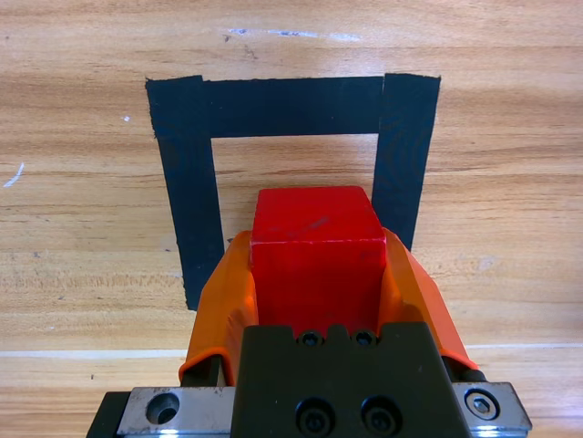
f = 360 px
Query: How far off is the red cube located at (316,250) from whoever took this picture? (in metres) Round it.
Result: 0.11 metres.
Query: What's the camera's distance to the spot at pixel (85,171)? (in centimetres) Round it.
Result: 14 centimetres.
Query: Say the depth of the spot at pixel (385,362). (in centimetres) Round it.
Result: 7 centimetres.
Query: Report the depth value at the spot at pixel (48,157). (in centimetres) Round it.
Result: 14 centimetres.
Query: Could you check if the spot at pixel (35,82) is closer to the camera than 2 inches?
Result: No.
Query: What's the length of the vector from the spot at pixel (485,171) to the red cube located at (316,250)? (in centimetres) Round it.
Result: 8 centimetres.
